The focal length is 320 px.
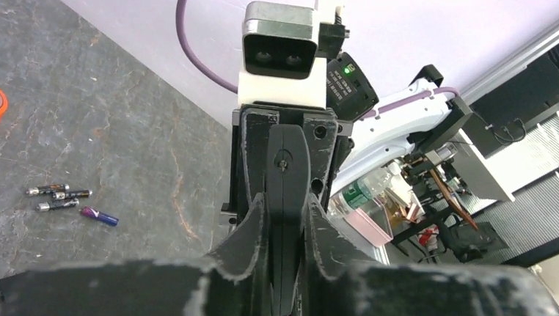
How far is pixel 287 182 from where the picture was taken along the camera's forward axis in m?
0.101

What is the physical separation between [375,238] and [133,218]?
2.453 ft

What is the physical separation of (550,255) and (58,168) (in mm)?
4188

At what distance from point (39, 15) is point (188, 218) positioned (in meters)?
0.438

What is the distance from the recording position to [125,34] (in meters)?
0.686

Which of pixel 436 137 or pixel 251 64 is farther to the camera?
pixel 436 137

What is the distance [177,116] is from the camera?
668 mm

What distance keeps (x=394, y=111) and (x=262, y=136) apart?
10.40 inches

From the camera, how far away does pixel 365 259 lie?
0.075 meters

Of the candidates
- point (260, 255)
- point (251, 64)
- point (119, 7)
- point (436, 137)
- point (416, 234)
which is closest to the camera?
point (260, 255)

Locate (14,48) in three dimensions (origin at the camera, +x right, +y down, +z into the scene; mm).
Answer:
(-393, -162, 483)

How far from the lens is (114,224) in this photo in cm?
42.0

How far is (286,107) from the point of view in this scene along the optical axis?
214 mm

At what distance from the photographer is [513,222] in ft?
11.754

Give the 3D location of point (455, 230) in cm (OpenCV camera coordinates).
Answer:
(181.2, 74.6, 316.2)

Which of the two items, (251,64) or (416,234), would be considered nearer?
(251,64)

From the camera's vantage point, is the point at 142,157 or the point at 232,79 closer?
the point at 142,157

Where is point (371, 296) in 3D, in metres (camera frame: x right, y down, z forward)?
(0.010, 0.015, 0.033)

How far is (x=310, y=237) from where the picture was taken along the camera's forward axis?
0.303 ft

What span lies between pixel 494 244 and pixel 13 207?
3848 mm

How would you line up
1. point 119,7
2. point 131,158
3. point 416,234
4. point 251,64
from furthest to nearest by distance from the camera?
point 416,234, point 119,7, point 131,158, point 251,64

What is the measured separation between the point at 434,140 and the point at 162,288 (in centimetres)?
49.8

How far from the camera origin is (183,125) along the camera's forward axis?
66.8 cm
